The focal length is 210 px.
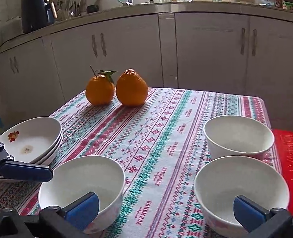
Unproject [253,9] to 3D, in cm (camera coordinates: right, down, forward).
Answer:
(49.6, -55.7, 82.1)

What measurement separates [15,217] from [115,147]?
31.4 centimetres

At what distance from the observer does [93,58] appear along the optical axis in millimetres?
1247

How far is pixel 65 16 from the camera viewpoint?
140.9 cm

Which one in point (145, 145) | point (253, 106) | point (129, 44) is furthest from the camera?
point (129, 44)

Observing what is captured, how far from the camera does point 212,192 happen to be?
0.781 ft

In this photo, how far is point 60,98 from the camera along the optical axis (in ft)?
4.855

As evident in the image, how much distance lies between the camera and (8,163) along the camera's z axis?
0.544ft

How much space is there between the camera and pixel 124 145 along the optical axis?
0.387m

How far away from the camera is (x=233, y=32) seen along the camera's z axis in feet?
3.098

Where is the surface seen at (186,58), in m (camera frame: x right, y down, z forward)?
(0.210, -0.330, 1.093)

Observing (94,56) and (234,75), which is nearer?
(234,75)

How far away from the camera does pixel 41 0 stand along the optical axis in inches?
47.35

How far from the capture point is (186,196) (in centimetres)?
26.5

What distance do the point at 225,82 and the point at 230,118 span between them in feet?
2.700

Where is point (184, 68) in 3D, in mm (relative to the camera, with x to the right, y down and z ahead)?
(204, -282, 1122)

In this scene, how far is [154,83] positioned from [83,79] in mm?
481

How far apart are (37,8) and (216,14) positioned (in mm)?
1197

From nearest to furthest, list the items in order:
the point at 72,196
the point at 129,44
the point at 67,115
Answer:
the point at 72,196, the point at 67,115, the point at 129,44

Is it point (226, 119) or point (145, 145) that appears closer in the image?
point (226, 119)

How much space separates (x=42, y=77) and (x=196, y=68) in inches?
43.75

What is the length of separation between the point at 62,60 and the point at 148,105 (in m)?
1.041

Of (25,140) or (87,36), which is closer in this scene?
(25,140)
